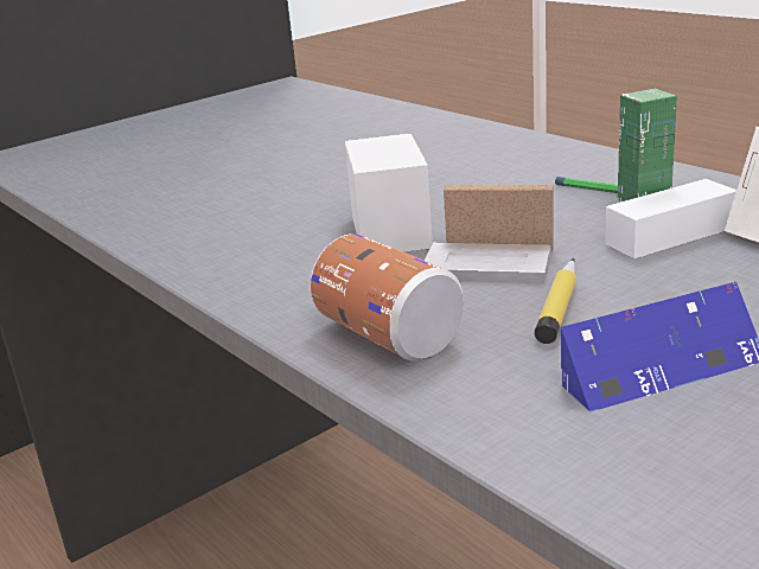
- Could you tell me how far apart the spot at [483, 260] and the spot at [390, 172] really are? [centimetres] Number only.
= 11.9
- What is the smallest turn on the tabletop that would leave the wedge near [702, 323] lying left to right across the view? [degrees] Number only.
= 20
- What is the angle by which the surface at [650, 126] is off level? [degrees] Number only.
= 90
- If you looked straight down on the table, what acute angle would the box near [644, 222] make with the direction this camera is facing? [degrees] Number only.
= 67
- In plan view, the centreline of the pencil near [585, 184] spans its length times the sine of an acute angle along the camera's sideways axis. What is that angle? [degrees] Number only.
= 53
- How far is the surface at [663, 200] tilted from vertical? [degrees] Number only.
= 90
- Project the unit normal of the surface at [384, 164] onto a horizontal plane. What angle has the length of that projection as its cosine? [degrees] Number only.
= 88
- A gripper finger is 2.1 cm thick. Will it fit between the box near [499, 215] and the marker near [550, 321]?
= Yes
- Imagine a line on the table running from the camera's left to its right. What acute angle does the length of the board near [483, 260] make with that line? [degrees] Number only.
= 14
